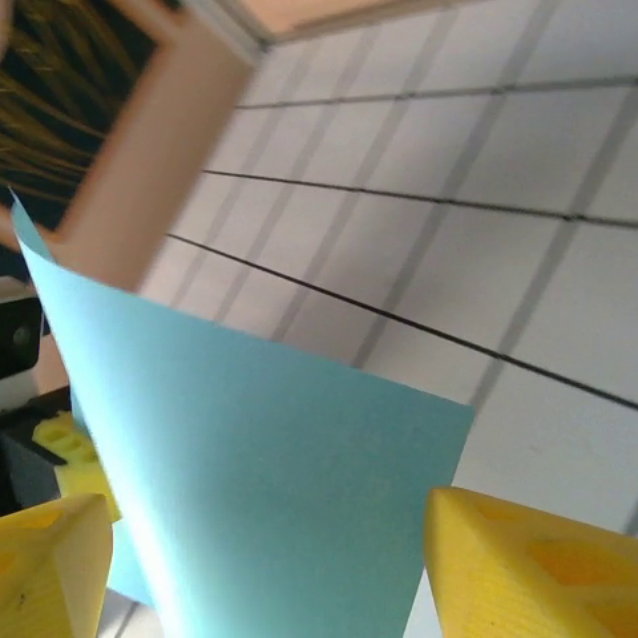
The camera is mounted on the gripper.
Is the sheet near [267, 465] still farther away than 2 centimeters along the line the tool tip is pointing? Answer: no
